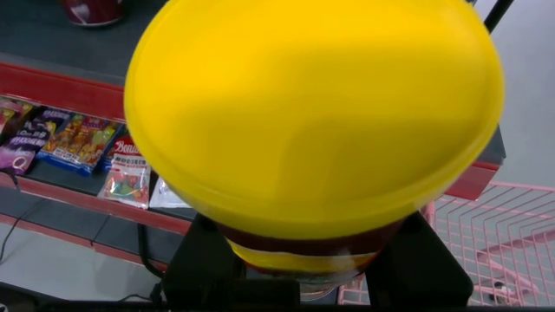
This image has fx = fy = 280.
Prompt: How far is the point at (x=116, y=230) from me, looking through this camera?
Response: 41.2 inches

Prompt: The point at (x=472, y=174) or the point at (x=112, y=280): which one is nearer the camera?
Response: the point at (x=472, y=174)

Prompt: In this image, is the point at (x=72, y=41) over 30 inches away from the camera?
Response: no

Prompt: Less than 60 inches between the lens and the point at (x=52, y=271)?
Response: yes

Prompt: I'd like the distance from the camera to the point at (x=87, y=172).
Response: 26.9 inches

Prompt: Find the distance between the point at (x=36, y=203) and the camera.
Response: 43.5 inches

